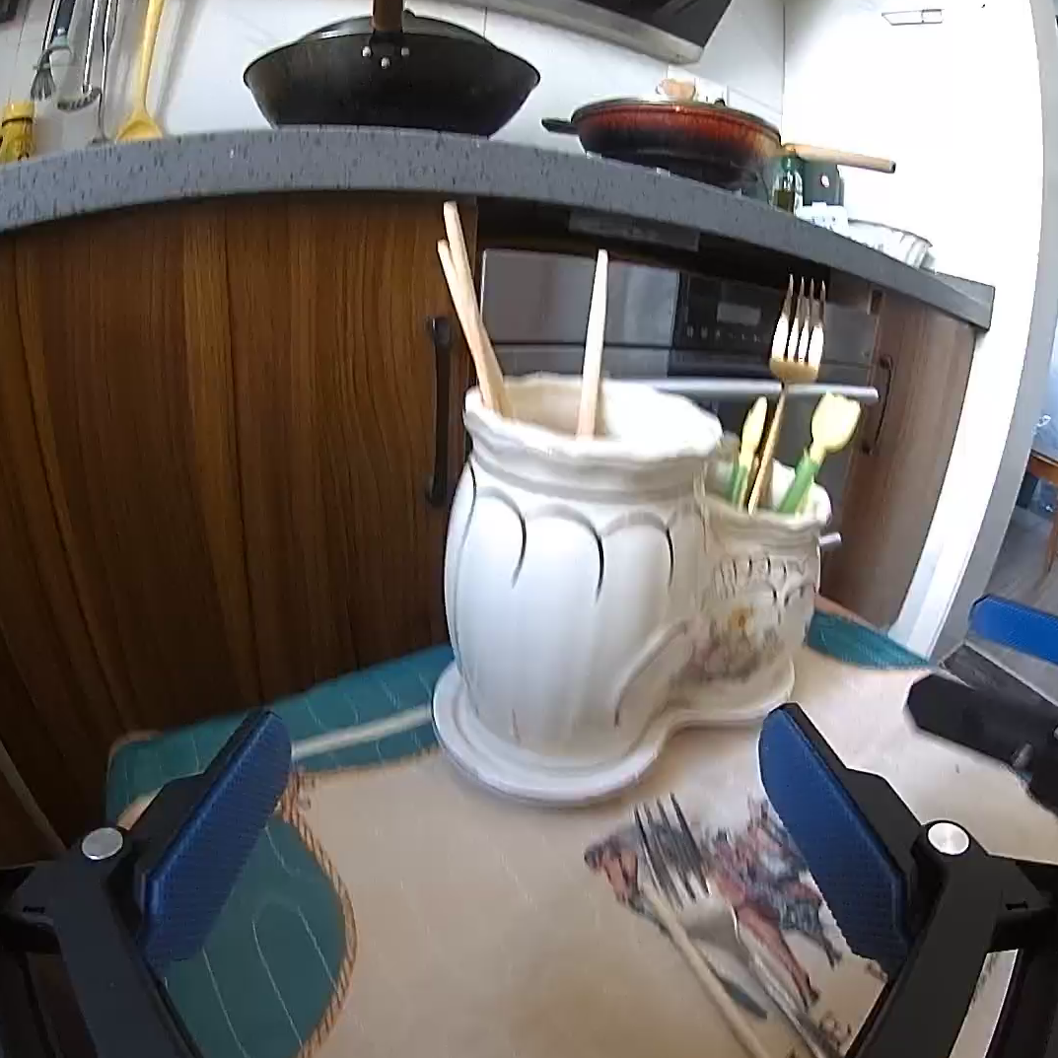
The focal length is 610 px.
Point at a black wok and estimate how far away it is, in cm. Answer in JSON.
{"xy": [391, 66], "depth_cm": 45.3}
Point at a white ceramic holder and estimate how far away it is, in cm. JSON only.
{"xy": [616, 609], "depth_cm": 18.0}
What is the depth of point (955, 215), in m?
0.828
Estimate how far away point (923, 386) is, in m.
0.835
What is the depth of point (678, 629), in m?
0.196
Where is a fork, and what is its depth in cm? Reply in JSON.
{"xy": [798, 338], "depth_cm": 29.0}
